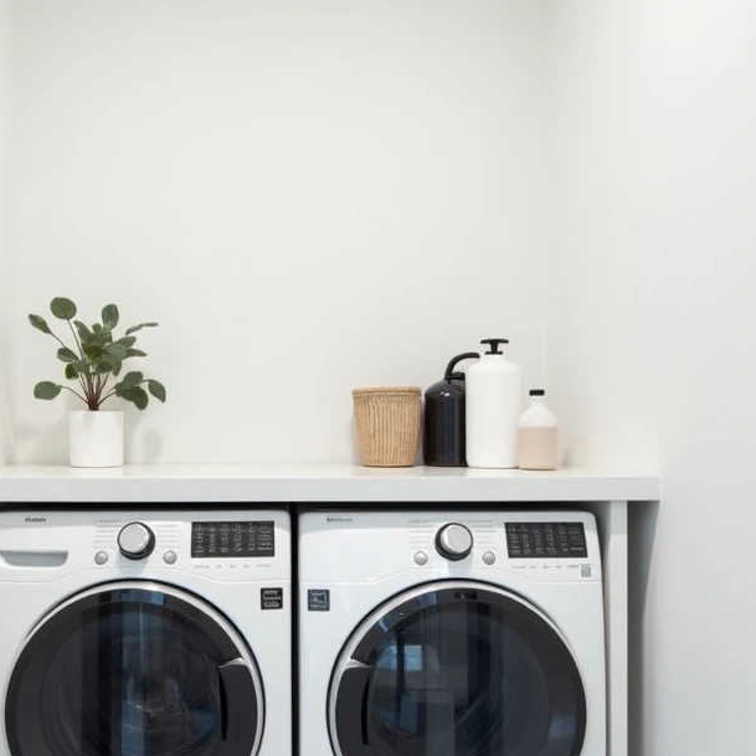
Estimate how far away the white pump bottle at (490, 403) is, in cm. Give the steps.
Edges: (494, 337), (494, 469)
True size ≈ 28.8 cm
Size in pixels = 469 − 337 = 132 px
Focal length ≈ 970 px
Depth = focal length × true size / size in pixels = 970 × 28.8 / 132 = 211.6 cm
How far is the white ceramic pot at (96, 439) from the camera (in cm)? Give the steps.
Edges: (96, 410), (96, 469)
True size ≈ 13.4 cm
Size in pixels = 469 − 410 = 59 px
Depth = focal length × true size / size in pixels = 970 × 13.4 / 59 = 220.3 cm
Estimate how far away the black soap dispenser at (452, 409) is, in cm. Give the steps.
Edges: (457, 354), (444, 467)
True size ≈ 26.2 cm
Size in pixels = √((457 − 444)² + (467 − 354)²) = 114 px
Depth = focal length × true size / size in pixels = 970 × 26.2 / 114 = 222.9 cm
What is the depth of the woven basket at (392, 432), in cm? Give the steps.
Edges: (387, 387), (387, 468)
True size ≈ 18.3 cm
Size in pixels = 468 − 387 = 81 px
Depth = focal length × true size / size in pixels = 970 × 18.3 / 81 = 219.1 cm
